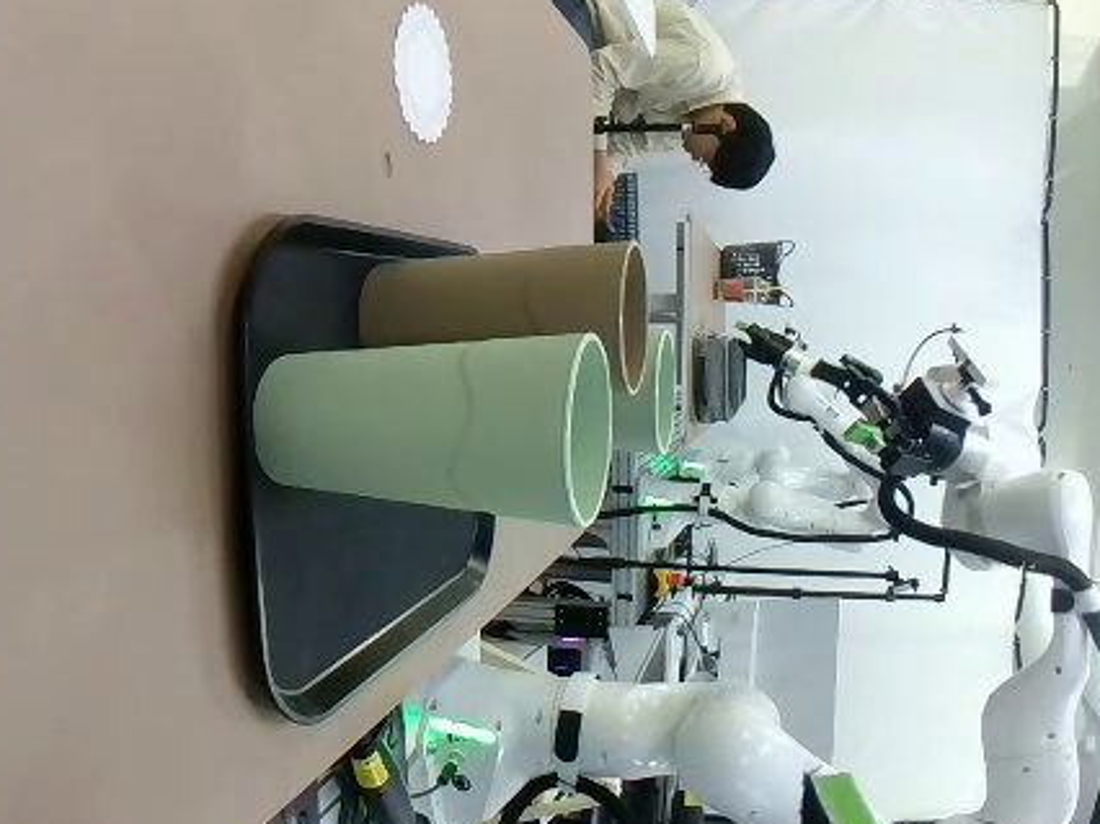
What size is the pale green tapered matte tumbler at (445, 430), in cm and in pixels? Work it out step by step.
Actual size ≈ 16.4 cm
Opposite edges: (254, 430), (610, 430)
Size in pixels = 610 − 254 = 356 px
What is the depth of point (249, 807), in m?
0.431
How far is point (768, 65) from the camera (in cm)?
313.5
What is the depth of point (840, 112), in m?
3.114
